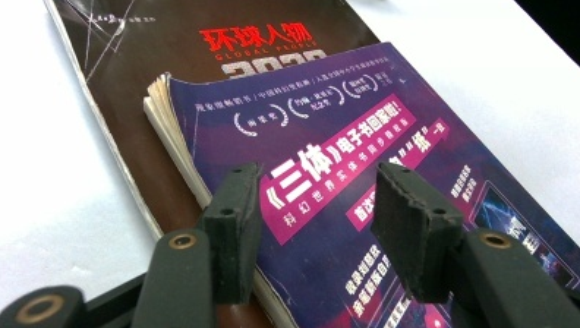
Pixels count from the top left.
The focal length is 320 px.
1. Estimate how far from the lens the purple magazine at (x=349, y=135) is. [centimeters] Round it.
17 centimetres
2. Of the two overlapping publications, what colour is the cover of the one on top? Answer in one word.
Purple
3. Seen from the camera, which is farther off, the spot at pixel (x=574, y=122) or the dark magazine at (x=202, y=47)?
the spot at pixel (x=574, y=122)
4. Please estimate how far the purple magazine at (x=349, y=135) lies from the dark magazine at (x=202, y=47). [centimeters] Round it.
9 centimetres
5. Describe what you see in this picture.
Two printed publications with Chinese text on their covers overlap on a pale surface. One is brown with red lettering, and the other is purple with pink banners and white lettering. The dark jaws of a gripper reach in from the bottom of the view.
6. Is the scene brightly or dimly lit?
It is brightly lit, and the pale surface looks almost white in places.
